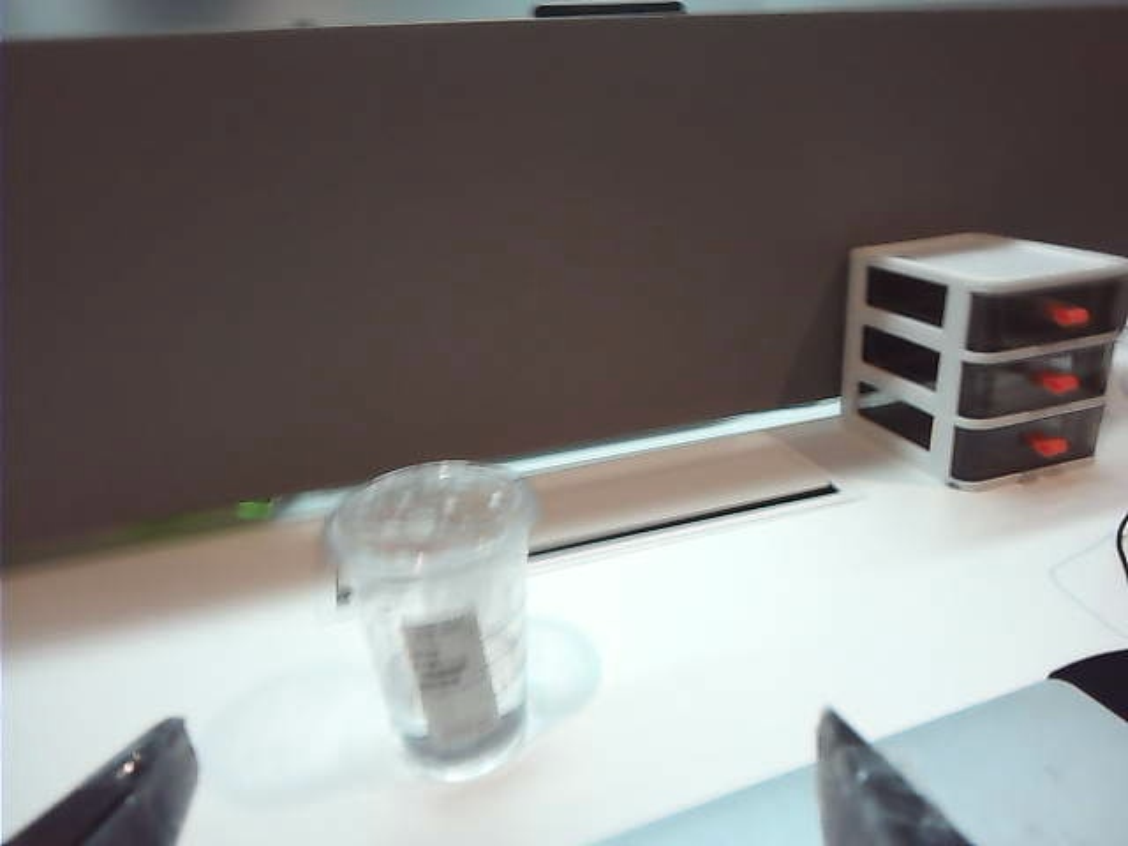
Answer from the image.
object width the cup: 7.2 cm.
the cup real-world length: 13.4 cm.
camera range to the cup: 33.1 cm.
